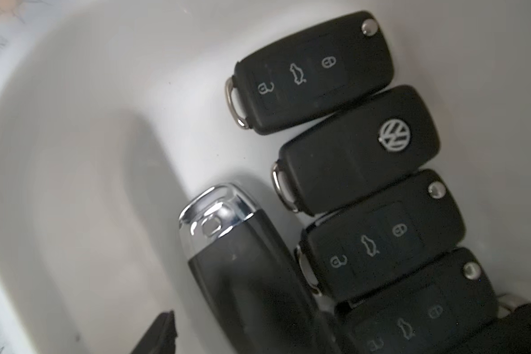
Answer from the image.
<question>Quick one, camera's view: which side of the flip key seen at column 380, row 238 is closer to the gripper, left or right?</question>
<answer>left</answer>
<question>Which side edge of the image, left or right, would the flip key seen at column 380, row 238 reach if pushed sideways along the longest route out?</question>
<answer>left</answer>
